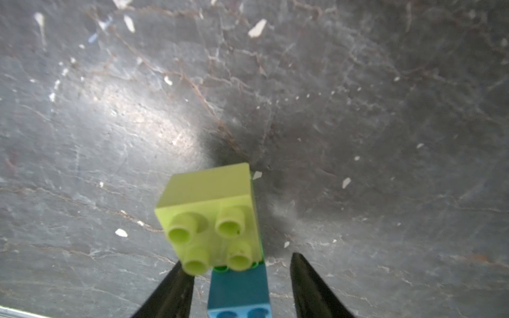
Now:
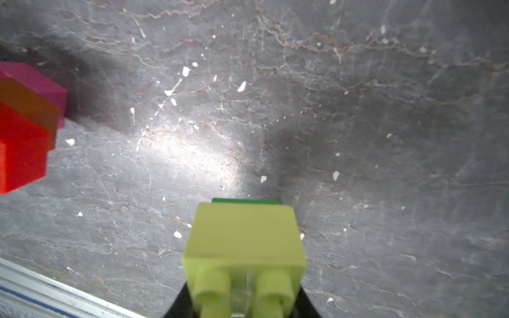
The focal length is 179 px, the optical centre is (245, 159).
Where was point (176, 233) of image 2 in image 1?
[119, 231]
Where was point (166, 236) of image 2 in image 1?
[103, 234]
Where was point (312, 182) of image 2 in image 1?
[317, 187]
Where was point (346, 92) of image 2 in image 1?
[397, 78]
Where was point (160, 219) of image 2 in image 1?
[93, 211]
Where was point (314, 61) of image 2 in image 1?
[375, 17]
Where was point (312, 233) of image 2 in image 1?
[299, 242]
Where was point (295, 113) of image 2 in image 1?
[324, 93]
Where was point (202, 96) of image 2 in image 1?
[186, 27]
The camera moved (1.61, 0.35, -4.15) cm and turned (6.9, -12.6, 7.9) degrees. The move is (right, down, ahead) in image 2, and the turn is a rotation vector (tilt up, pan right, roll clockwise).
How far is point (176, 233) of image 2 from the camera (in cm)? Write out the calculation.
Same point in image 1: (119, 231)
Lens distortion: small, but non-square pixels can throw off triangulation
Depth by eye ~ 16.6 cm
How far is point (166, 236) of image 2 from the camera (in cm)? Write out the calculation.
Same point in image 1: (103, 234)
Lens distortion: small, but non-square pixels can throw off triangulation
Depth by eye ~ 16.9 cm
